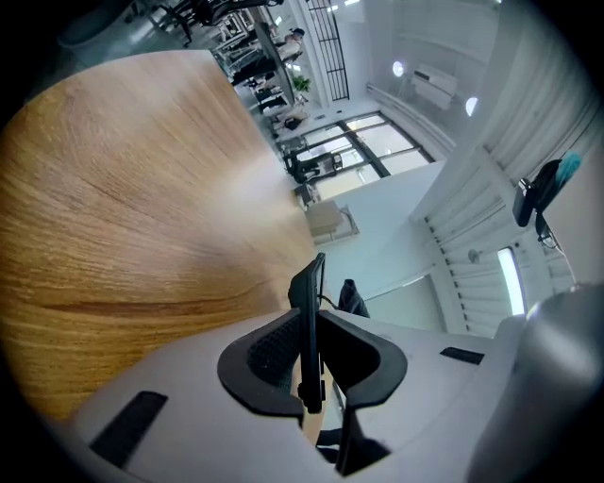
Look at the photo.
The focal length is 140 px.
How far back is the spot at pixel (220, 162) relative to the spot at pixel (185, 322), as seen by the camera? 11.4 cm
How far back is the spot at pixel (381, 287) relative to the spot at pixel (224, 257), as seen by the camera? 222.9 cm
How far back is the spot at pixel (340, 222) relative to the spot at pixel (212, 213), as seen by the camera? 253.1 cm
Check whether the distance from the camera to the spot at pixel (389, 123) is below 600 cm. Yes
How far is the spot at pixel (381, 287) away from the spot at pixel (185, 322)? 285.7 cm
